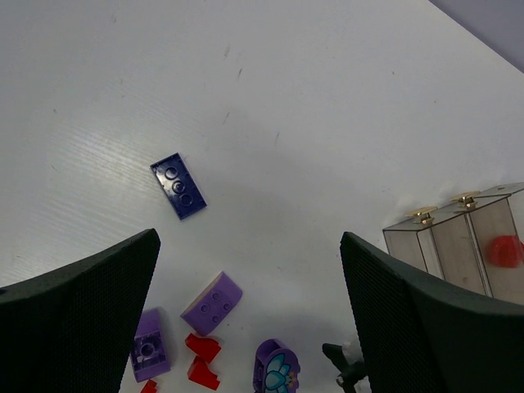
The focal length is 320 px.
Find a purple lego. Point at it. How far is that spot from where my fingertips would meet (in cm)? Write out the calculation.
Where the fingertips would meet: pixel (247, 236), depth ~ 14.9 cm
Purple lego: pixel (221, 296), depth ~ 32.3 cm
Ahead = object depth - fingertip depth = 32.3 - 14.9 = 17.4 cm
Right of the fingertips ~ -3.4 cm
Down from the fingertips ~ 8.1 cm
Total distance = sqrt(ahead**2 + right**2 + down**2) = sqrt(17.4**2 + (-3.4)**2 + 8.1**2) = 19.5 cm
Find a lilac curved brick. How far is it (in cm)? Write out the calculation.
Location: (277, 368)
Edge pixels: (255, 365), (299, 365)
Size in the image = 299 - 255 = 44 px
Actual size ~ 4.8 cm
Depth = focal length * actual size / size in the image = 320 * 4.8 / 44 = 34.9 cm
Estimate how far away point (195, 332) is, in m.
0.331
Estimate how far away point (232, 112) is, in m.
0.362
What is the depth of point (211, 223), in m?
0.345
